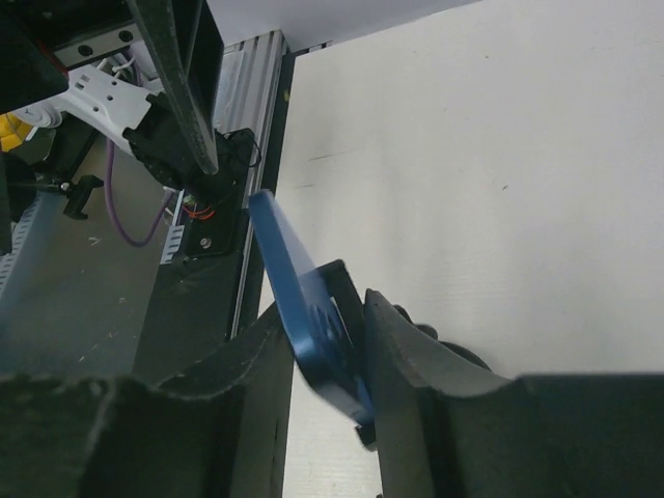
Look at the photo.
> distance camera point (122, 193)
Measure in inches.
25.3 in
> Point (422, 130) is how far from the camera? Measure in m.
0.474 m
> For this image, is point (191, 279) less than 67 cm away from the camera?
yep
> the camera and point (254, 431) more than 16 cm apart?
nope
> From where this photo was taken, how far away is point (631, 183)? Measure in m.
0.363 m
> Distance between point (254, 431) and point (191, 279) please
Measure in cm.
46.5 cm
